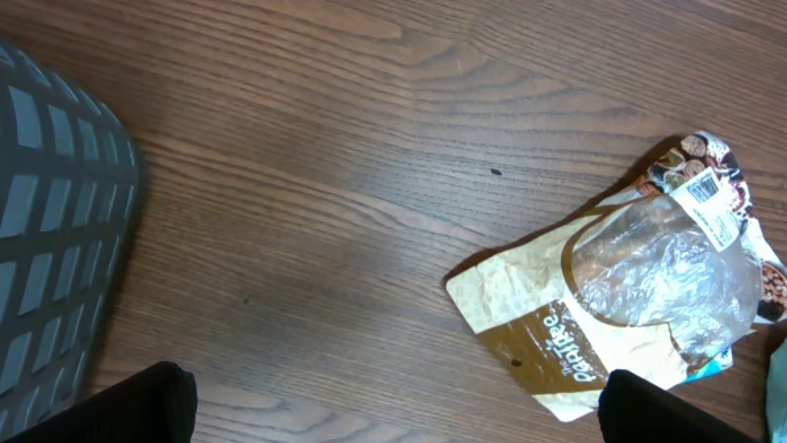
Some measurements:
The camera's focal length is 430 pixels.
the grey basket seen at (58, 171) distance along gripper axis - 10.6 centimeters
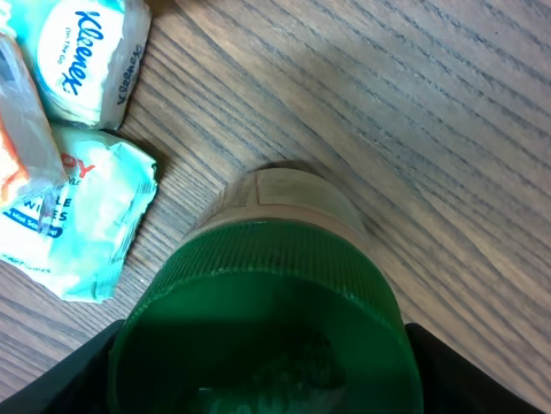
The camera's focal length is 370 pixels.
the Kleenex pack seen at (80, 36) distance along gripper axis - 6.9 centimeters
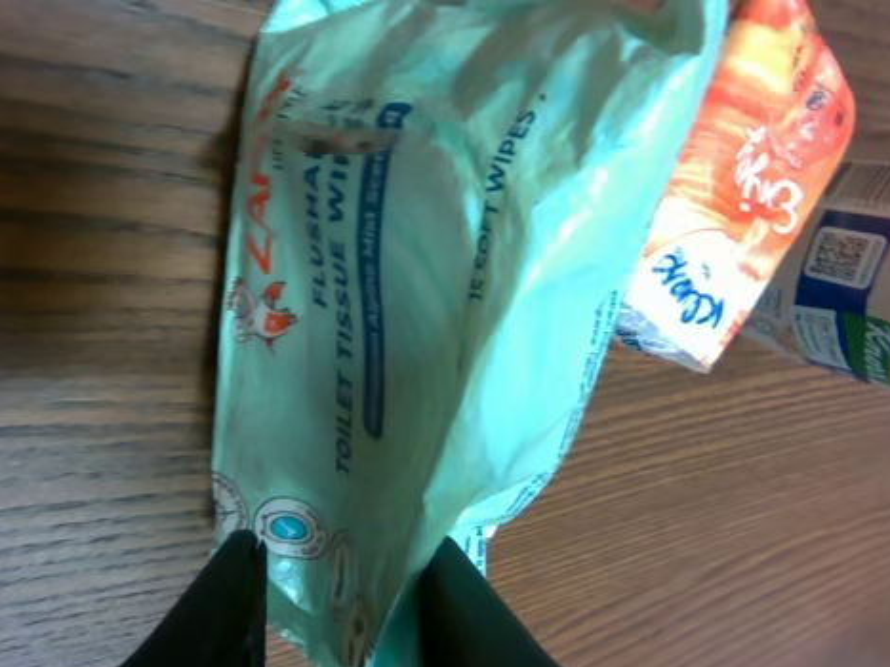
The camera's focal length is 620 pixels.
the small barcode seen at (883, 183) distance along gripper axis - 8.4 centimeters
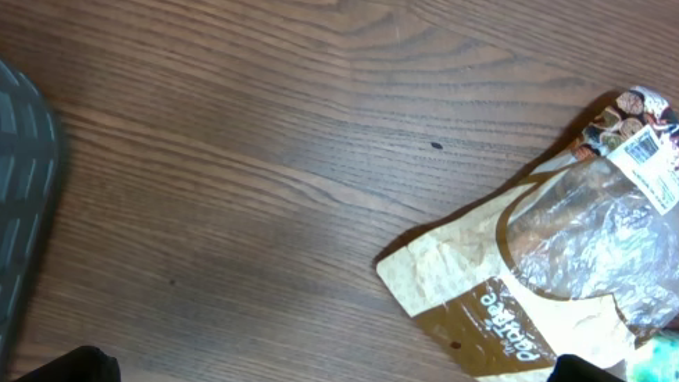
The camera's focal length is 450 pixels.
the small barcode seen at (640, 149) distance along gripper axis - 20.6 centimeters
